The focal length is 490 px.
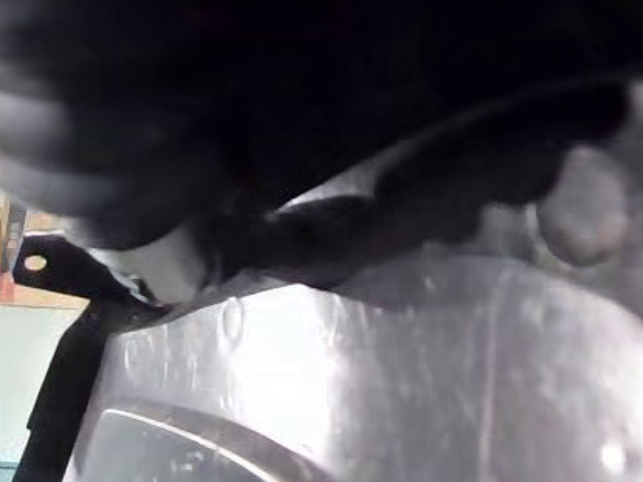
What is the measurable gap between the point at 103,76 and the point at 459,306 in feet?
0.258

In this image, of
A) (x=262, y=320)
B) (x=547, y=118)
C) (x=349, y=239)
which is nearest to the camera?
(x=547, y=118)

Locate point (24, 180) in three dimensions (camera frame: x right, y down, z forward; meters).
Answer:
(-0.055, -0.011, 0.086)

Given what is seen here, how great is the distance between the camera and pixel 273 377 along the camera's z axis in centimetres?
13.1

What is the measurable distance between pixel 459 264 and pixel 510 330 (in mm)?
17

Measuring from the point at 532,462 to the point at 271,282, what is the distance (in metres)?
0.076

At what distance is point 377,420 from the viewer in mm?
107

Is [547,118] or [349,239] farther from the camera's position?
[349,239]

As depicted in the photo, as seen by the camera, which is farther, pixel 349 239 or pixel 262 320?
pixel 262 320

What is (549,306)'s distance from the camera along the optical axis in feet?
0.303

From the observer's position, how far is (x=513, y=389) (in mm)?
90

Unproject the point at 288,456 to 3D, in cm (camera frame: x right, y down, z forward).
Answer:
(-0.8, 5.4, 12.1)

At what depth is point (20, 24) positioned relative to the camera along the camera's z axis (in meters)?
0.062

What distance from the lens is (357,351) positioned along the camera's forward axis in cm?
11.5

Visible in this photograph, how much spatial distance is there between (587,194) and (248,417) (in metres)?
0.098

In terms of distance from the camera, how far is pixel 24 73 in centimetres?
6.8

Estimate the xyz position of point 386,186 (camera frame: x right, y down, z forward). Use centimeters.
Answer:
(1.5, -1.3, 11.4)

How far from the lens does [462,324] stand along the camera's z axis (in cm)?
10.1

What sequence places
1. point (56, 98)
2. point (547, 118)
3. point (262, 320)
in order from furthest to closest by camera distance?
point (262, 320), point (547, 118), point (56, 98)

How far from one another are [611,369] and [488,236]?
32 millimetres

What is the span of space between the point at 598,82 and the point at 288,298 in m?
0.085

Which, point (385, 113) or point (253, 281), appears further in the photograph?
point (253, 281)

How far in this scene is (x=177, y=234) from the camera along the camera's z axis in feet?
0.371
